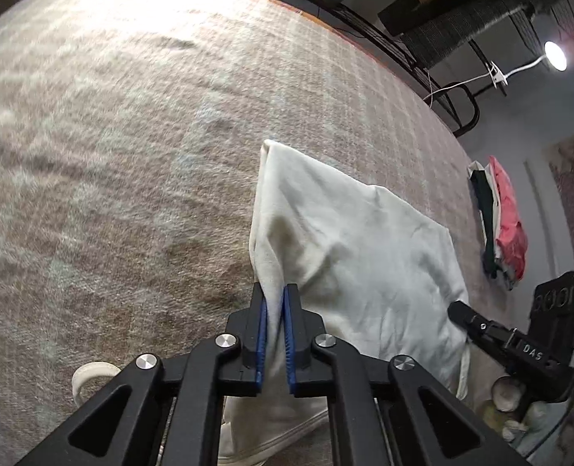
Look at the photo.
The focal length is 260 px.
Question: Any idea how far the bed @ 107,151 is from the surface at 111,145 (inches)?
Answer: 0.2in

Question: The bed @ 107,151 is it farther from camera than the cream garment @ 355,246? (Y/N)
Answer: N

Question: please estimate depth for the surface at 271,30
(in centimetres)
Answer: 21.4cm

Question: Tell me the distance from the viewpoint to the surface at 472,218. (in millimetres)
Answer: 348mm

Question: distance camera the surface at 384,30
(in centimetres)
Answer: 83.3cm

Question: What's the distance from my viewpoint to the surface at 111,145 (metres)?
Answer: 0.111m

